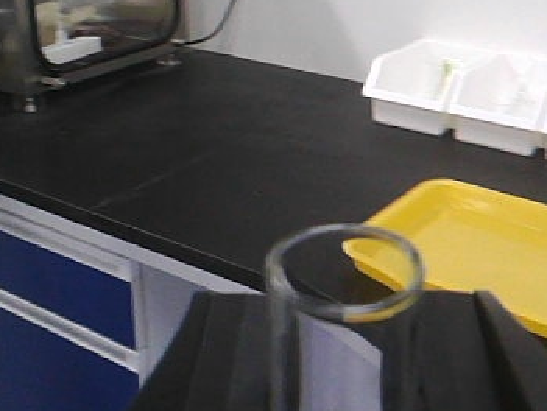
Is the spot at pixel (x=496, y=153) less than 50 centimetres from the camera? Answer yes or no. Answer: no
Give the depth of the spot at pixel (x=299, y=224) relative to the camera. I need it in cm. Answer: 99.7 centimetres
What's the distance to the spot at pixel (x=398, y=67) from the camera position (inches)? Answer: 54.3 inches
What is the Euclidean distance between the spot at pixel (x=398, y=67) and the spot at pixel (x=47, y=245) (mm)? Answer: 670 millimetres
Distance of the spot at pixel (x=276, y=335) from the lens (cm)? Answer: 10.6 centimetres
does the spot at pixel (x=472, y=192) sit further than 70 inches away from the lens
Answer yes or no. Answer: no
